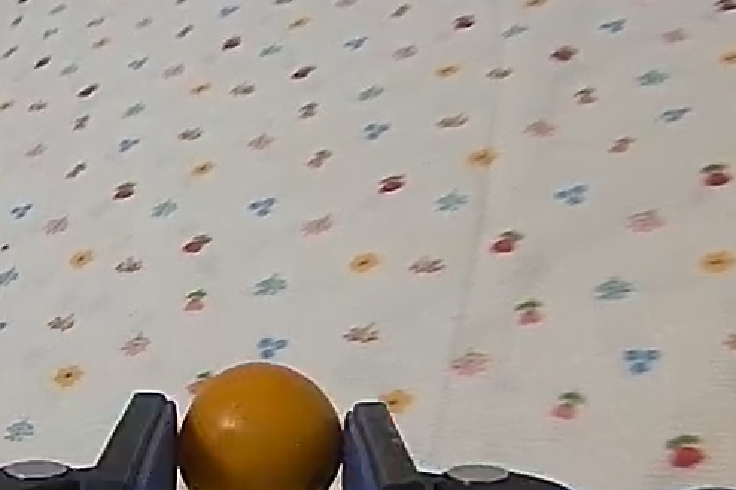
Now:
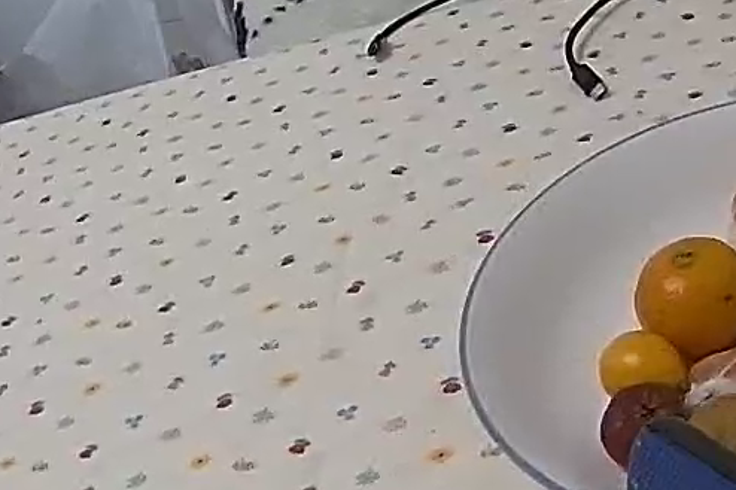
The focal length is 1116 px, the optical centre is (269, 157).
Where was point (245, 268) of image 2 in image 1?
[324, 190]
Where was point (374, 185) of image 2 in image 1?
[527, 73]
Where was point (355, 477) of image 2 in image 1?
out of view
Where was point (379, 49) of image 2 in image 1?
out of view
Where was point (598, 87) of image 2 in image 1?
out of view
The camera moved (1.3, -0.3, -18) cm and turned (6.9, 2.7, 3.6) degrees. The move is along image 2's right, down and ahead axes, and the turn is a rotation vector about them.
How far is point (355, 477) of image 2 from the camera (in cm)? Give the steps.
Match in image 1: out of view, so can't triangulate
Estimated depth ≈ 35.5 cm
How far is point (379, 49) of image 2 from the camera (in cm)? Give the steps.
Match in image 1: out of view, so can't triangulate
Estimated depth ≈ 64.5 cm
